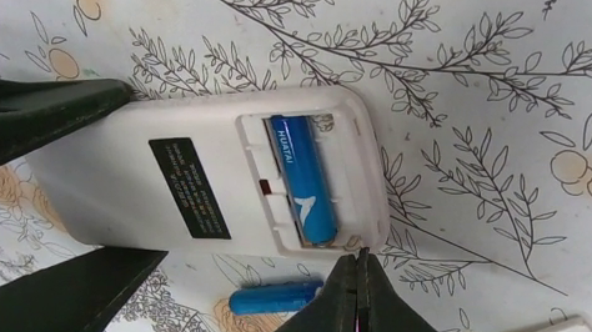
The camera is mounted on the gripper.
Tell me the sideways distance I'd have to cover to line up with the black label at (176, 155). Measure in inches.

left 2.2 in

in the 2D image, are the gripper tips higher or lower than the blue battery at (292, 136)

lower

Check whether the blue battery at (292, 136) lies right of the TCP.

no

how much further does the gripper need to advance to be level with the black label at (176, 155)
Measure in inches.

1.0 in

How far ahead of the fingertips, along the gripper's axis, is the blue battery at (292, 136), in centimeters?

1.9 cm

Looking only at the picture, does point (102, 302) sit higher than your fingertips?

no

